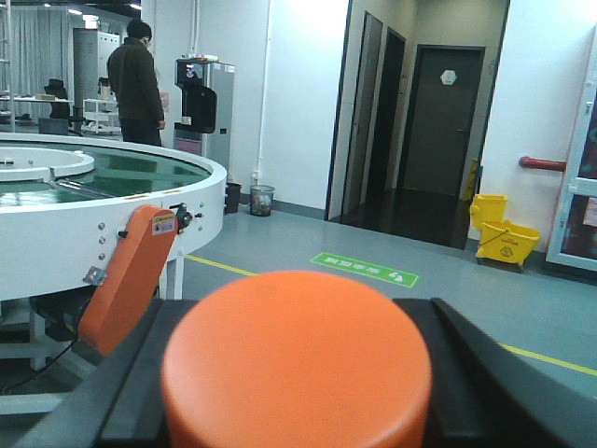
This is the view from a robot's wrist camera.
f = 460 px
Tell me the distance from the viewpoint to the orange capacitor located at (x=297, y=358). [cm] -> Somewhere near 7.5 centimetres.
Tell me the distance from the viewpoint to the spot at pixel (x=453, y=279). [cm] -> Somewhere near 329.2 centimetres.
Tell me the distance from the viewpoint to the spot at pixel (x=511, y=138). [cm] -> Somewhere near 370.1 centimetres.
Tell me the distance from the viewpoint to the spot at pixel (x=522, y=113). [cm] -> Somewhere near 364.1 centimetres.
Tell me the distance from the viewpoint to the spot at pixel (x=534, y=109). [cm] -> Somewhere near 360.6 centimetres.
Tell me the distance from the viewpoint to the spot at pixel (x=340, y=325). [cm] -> Somewhere near 8.3 centimetres.
